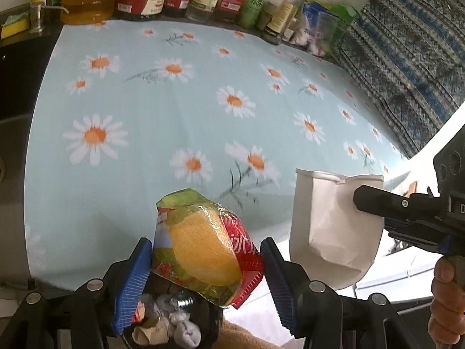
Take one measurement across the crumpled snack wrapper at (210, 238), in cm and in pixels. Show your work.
Physical size ≈ 4.8 cm
Endpoints: (185, 288), (226, 208)
Size in the image = √((226 - 185)² + (288 - 208)²) = 90 px
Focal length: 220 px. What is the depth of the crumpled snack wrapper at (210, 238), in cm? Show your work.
Depth = focal length × physical size / size in the image = 220 × 4.8 / 90 = 11.7 cm
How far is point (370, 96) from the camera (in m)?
0.583
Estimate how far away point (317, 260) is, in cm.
12.5
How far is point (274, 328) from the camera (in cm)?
99.5
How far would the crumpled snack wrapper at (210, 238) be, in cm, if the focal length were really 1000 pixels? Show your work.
Depth = focal length × physical size / size in the image = 1000 × 4.8 / 90 = 53.3 cm
